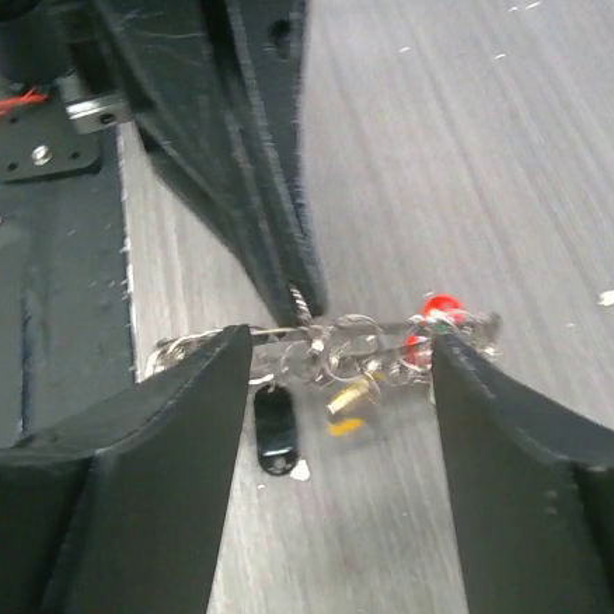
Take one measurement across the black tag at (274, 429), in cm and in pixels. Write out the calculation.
Actual size ~ 2.1 cm
Edge pixels: (255, 431), (296, 428)
Size in pixels = sqrt((296 - 255)**2 + (431 - 428)**2) = 41 px
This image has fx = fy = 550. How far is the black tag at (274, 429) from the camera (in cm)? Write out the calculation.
Depth = focal length * actual size / size in pixels = 550 * 2.1 / 41 = 28.2 cm
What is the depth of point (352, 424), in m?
0.294
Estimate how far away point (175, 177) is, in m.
0.182
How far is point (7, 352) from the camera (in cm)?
30.6
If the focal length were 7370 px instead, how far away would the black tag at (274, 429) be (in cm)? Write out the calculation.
Depth = focal length * actual size / size in pixels = 7370 * 2.1 / 41 = 377.5 cm
